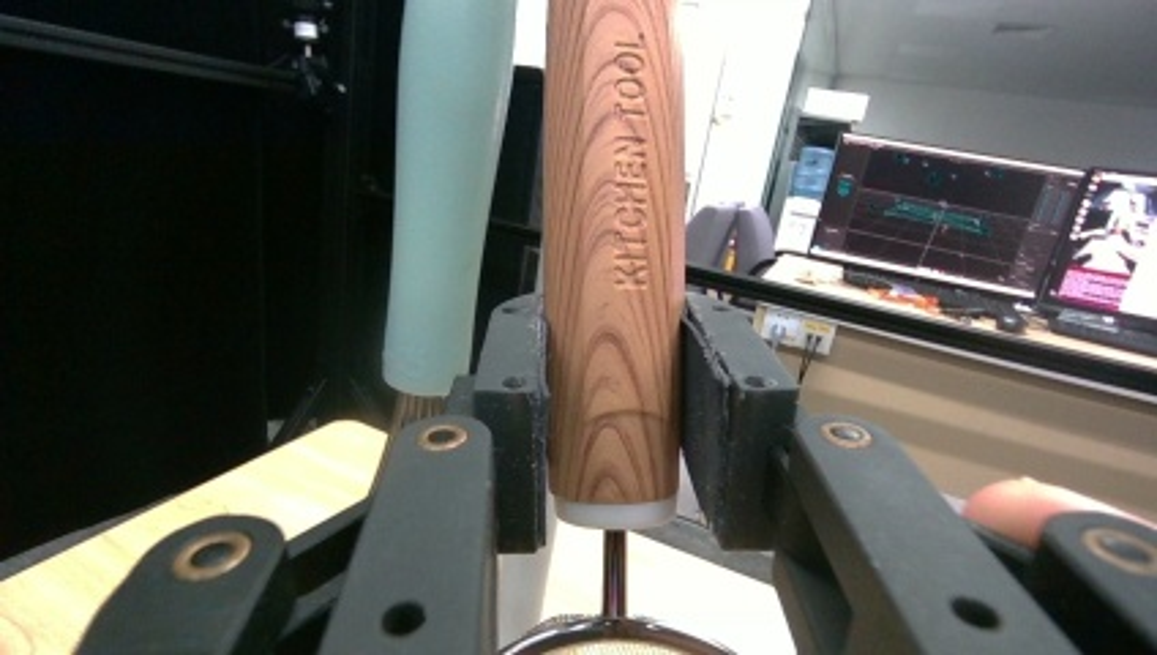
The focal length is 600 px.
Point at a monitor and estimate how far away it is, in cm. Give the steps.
Position in the image: (937, 214)
Endpoints: (827, 189), (1056, 238)
Apparent size = sqrt((1056 - 827)**2 + (238 - 189)**2) = 234 px
Real size ~ 58.6 cm
Depth = focal length * real size / apparent size = 600 * 58.6 / 234 = 150.3 cm
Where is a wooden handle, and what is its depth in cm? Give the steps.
Position in the image: (612, 184)
Endpoints: (544, 264), (683, 264)
Apparent size = 683 - 544 = 139 px
Real size ~ 2.3 cm
Depth = focal length * real size / apparent size = 600 * 2.3 / 139 = 9.9 cm
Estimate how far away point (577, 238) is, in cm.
9.7
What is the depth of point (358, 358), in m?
1.548
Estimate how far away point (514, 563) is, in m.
0.205
